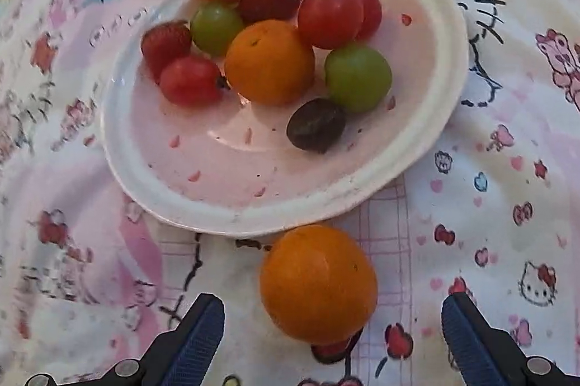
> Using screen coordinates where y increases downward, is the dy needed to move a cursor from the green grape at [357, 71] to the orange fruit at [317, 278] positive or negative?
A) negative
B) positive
B
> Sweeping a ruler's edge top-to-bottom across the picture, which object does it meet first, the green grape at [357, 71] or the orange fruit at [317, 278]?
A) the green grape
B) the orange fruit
A
